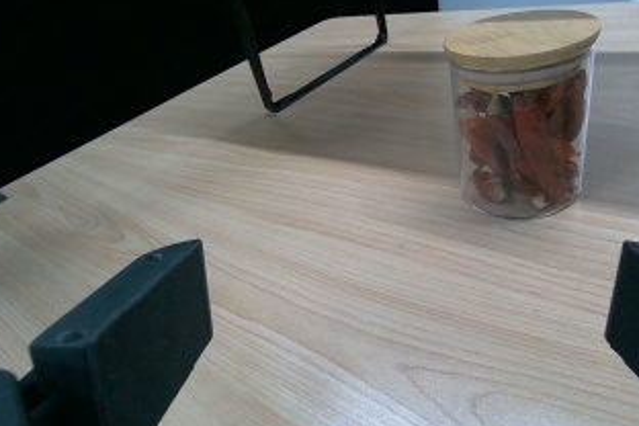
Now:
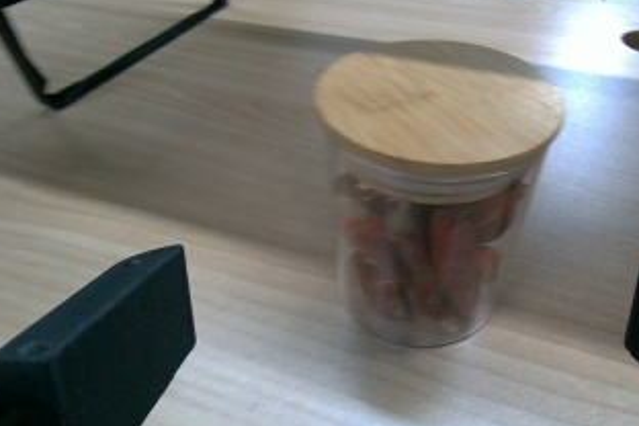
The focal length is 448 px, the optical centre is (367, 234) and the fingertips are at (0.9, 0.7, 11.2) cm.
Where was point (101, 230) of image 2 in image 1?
[306, 169]
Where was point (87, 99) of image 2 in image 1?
[294, 105]
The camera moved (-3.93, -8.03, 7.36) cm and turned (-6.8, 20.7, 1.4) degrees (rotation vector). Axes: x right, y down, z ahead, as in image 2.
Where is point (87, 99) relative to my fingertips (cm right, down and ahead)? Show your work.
Same point in image 1: (294, 105)
Lens distortion: small
With the camera's turn undone = (294, 105) rotated by (6.8, -20.7, -1.4) degrees = (95, 25)
Parallax in y = 25 - 99 = -74 px
Pixels from centre = 25 - 234 = -209 px
Depth = (focal length * move down - pixels from centre * move ahead) / parallax = (448 * (-8.03) - (-209) * 7.36) / (-74) = (-3597.44 - (-1538.24)) / (-74) = -2059.2 / (-74) = 27.8 cm
Right of the camera: about -17.6 cm
Down from the camera: about -8.5 cm
From the fingertips = (right, down, depth) - fingertips = (-17.6, -8.5, 27.8) - (0.9, 0.7, 11.2) = (-18.5, -9.2, 16.6) cm
Would closing now pinch that exact spot? no
